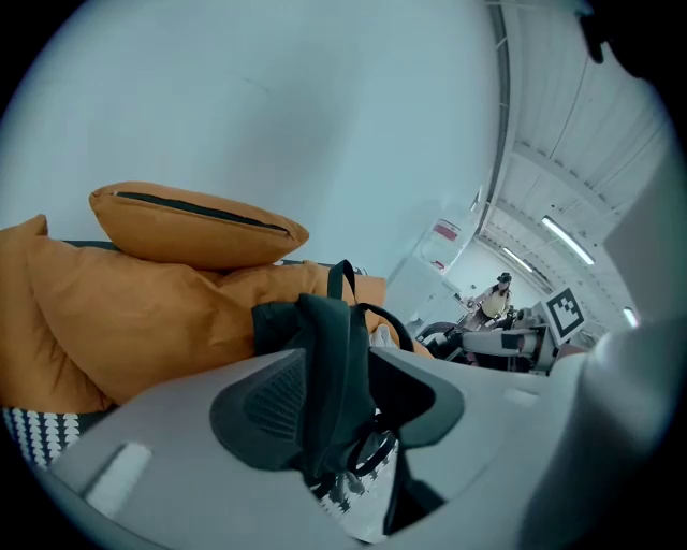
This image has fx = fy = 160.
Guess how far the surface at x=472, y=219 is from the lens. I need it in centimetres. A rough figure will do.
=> Depth: 90 centimetres.
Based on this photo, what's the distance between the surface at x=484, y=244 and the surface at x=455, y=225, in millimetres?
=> roughly 5336 millimetres
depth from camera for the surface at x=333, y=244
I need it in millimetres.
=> It's roughly 607 millimetres from the lens.
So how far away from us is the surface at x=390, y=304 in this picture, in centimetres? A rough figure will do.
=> Approximately 120 centimetres.
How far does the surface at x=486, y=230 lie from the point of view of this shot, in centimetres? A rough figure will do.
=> That's 410 centimetres.
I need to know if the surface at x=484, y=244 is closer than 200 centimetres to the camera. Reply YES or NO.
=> NO
